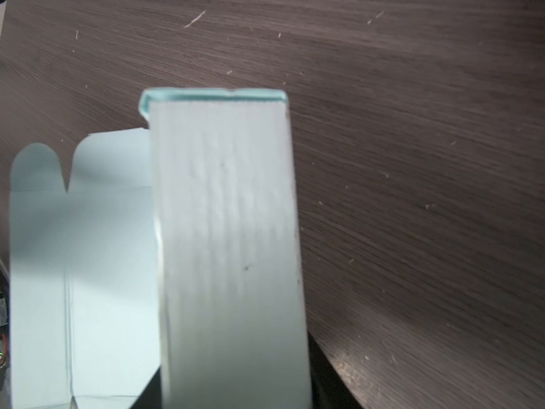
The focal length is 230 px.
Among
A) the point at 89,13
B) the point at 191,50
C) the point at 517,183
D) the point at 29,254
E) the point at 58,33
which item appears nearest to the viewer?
the point at 517,183

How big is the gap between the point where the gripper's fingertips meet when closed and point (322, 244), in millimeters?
74

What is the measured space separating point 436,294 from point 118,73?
311 mm

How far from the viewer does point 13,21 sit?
317mm

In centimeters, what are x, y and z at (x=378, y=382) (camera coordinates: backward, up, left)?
(-13.5, -9.3, -5.8)

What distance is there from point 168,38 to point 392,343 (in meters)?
0.27

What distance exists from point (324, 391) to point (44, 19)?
485 millimetres

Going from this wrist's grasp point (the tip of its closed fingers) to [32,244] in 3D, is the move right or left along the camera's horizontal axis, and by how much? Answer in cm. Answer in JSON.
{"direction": "left", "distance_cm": 15.6}

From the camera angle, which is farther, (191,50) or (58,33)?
(58,33)

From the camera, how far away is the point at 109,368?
5.44 inches

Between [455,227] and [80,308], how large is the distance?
230 mm

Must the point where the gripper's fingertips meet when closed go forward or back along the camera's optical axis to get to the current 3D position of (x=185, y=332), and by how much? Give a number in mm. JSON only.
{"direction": "back", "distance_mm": 39}

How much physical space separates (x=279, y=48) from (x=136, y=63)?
5.87 inches

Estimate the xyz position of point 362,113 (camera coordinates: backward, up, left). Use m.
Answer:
(-0.142, 0.050, -0.052)

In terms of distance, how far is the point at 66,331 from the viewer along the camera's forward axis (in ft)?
0.46

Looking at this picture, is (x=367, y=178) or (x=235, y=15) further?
(x=235, y=15)

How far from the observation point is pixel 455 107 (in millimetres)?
128

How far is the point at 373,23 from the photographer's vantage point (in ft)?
0.46

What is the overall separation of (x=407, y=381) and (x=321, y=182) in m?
0.11

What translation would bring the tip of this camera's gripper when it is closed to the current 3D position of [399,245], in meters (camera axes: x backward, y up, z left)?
(-0.041, 0.030, -0.081)

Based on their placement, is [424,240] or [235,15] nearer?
[424,240]

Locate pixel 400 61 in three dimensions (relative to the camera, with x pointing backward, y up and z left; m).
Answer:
(-0.136, 0.074, -0.069)

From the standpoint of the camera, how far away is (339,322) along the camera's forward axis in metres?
0.14

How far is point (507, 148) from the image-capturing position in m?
0.12

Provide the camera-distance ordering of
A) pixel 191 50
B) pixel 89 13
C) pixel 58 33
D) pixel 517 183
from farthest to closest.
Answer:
pixel 58 33, pixel 89 13, pixel 191 50, pixel 517 183

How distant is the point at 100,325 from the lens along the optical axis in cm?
14.0

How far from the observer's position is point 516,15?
0.398ft
